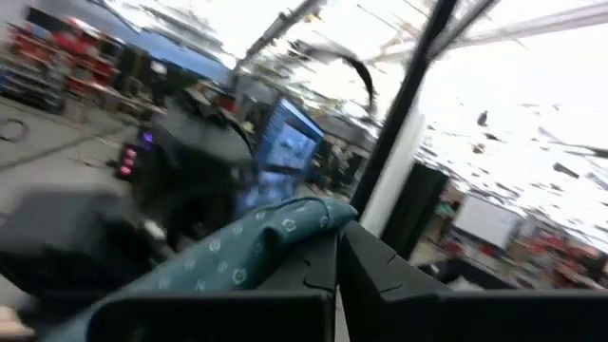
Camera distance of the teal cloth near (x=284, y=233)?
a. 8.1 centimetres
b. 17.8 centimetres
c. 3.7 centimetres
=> a.
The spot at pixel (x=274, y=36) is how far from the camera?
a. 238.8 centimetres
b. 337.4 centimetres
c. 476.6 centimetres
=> b.
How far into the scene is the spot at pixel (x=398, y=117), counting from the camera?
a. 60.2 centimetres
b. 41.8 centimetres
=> a.
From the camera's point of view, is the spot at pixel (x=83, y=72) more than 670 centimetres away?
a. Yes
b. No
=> b.
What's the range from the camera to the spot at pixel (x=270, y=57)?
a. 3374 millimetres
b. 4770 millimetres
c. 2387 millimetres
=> b.
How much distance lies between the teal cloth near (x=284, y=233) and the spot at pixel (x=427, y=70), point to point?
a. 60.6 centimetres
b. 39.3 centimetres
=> a.
